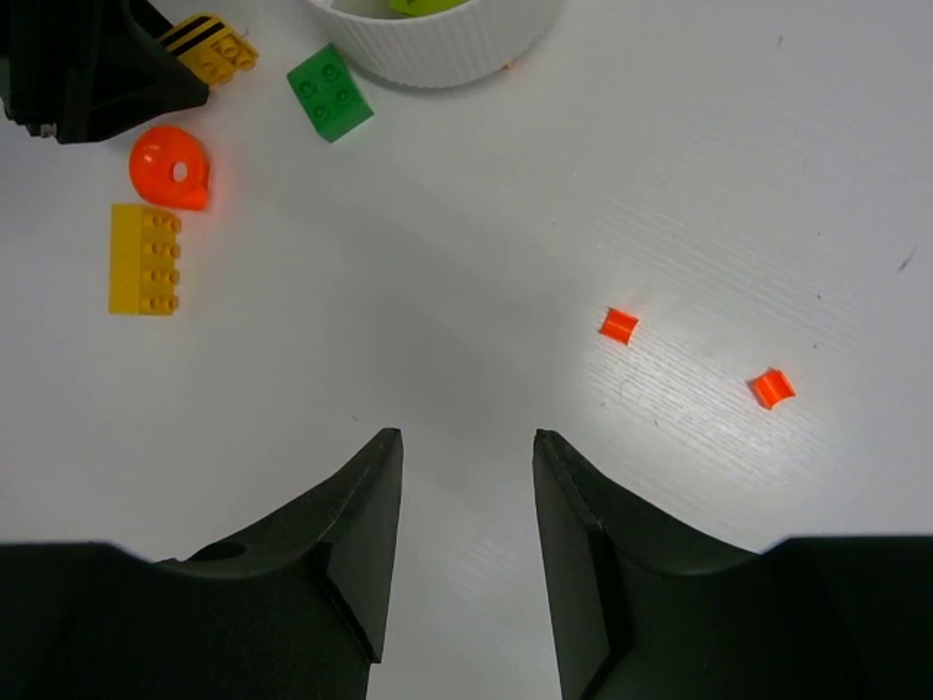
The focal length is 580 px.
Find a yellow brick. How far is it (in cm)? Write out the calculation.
Pixel: (143, 232)
Edge pixels: (143, 314), (146, 206)
Apparent size = √((146 - 143)² + (314 - 206)²) = 108 px
Real size ≈ 6.2 cm
Depth = focal length · real size / apparent size = 580 · 6.2 / 108 = 33.3 cm
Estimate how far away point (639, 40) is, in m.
0.310
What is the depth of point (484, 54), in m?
0.275
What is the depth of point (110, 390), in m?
0.367
